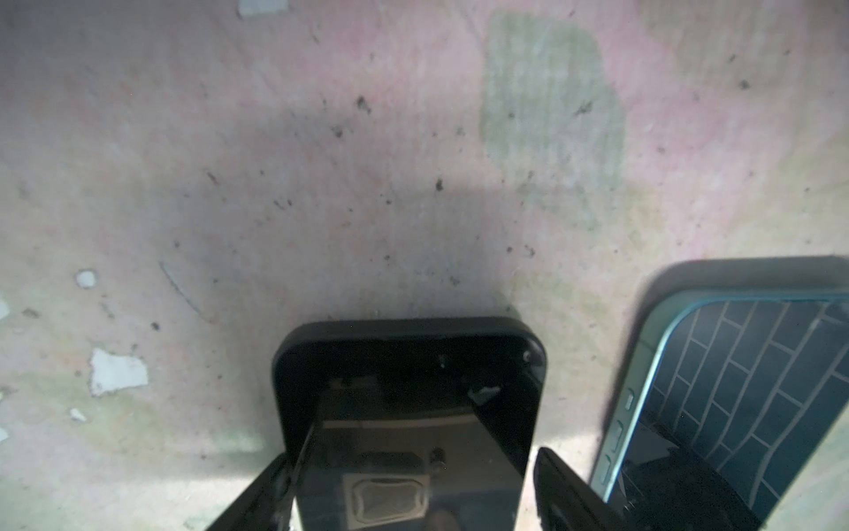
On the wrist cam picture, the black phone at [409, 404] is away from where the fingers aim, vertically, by 2.5 centimetres up.
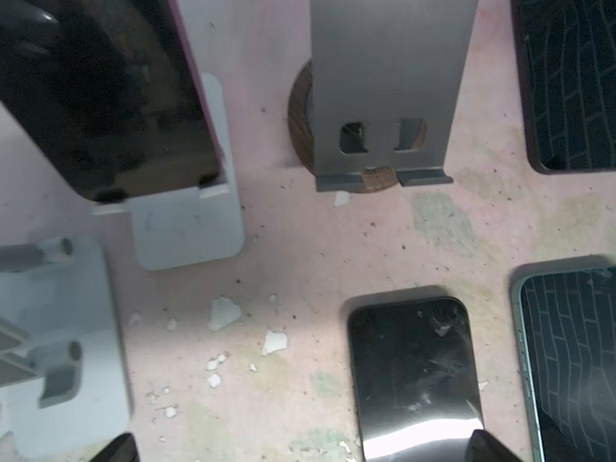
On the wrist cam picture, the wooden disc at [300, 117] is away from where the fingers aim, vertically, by 6.2 centimetres up.
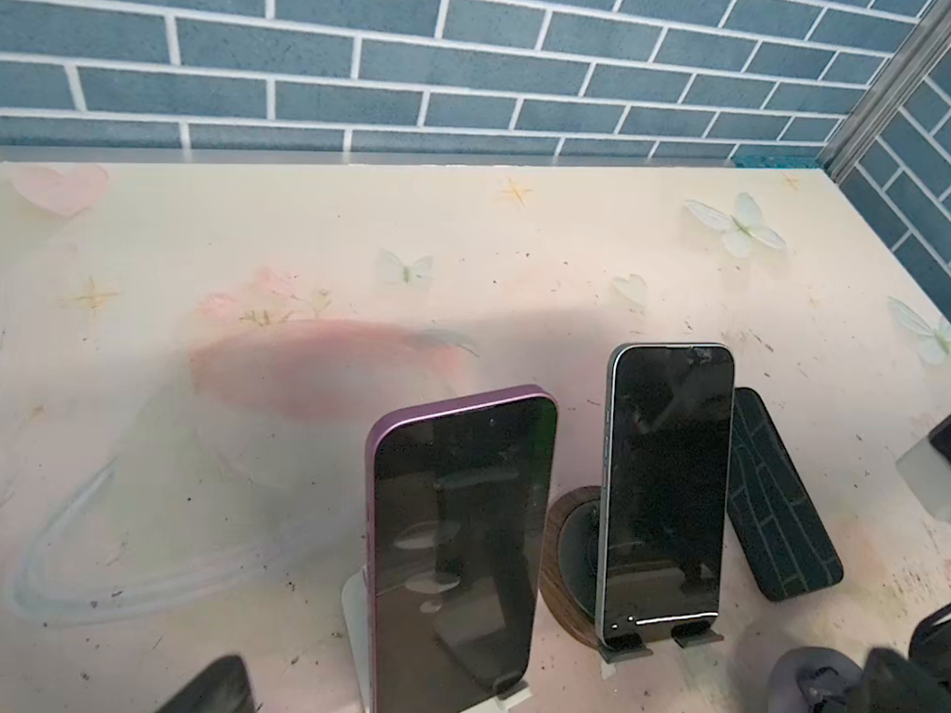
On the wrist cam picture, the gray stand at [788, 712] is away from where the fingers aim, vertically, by 23.7 centimetres down.
